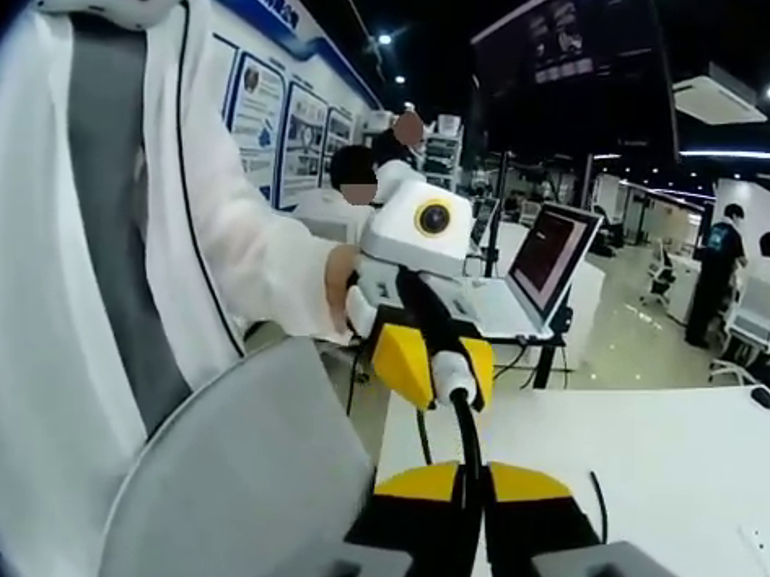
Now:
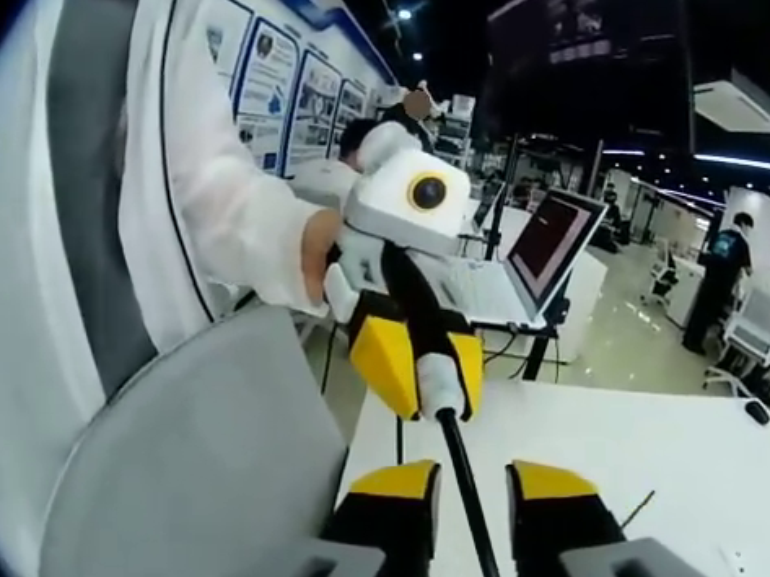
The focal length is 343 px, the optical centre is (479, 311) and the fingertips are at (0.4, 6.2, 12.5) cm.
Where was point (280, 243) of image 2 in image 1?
[303, 279]
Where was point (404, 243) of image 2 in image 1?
[416, 267]
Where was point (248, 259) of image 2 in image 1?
[273, 295]
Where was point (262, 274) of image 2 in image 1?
[288, 308]
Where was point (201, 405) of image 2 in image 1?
[239, 434]
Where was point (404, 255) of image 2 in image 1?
[417, 277]
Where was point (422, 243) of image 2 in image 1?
[433, 266]
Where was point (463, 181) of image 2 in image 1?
[466, 207]
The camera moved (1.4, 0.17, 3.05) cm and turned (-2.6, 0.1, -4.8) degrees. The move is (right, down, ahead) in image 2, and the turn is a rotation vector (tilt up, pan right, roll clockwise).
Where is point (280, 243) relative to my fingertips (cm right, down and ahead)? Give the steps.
Same point in image 1: (303, 279)
Lens distortion: too large to triangulate
Depth by eye ~ 24.7 cm
Right of the camera ~ -16.5 cm
Down from the camera ~ -5.7 cm
From the fingertips = (right, down, depth) - fingertips = (-16.5, -5.7, 24.7) - (0.4, 6.2, 12.5) = (-16.9, -11.9, 12.2) cm
If I closed now, would that point be between the fingertips? no
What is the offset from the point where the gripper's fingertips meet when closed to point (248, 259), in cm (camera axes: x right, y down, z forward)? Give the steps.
Same point in image 1: (273, 295)
Lens distortion: too large to triangulate
Depth by eye ~ 25.1 cm
Right of the camera ~ -20.5 cm
Down from the camera ~ -4.6 cm
From the fingertips = (right, down, depth) - fingertips = (-20.5, -4.6, 25.1) - (0.4, 6.2, 12.5) = (-20.9, -10.8, 12.6) cm
If I closed now, would that point be between the fingertips? no
